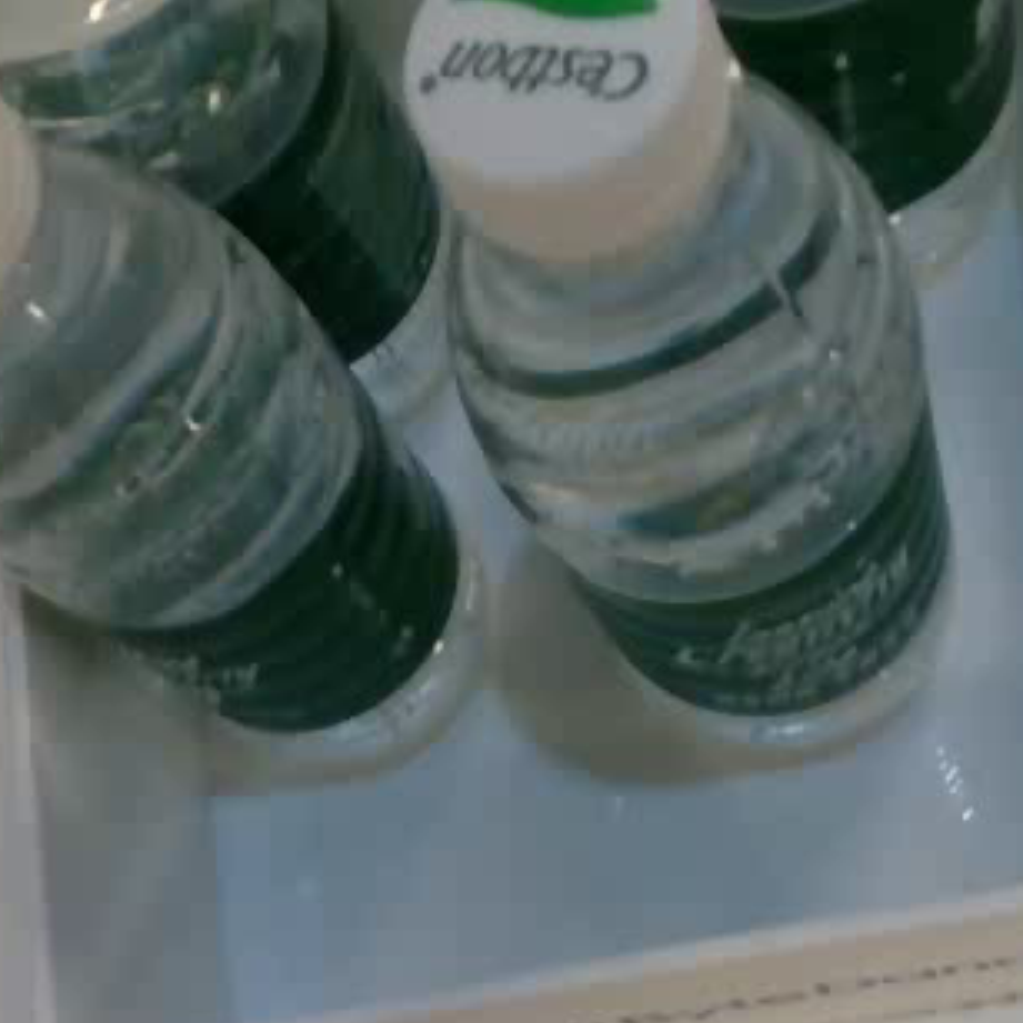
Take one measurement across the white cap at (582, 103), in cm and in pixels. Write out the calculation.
Actual size ≈ 3.2 cm
Opposite edges: (411, 103), (731, 103)
Apparent size = 731 - 411 = 320 px
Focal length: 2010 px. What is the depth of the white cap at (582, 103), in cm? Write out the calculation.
Distance from the camera = focal length × actual size / apparent size = 2010 × 3.2 / 320 = 20.1 cm
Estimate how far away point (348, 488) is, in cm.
30.7
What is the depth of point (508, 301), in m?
0.229
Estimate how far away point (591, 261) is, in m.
0.214
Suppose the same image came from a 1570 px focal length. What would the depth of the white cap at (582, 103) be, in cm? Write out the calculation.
Distance from the camera = focal length × actual size / apparent size = 1570 × 3.2 / 320 = 15.7 cm
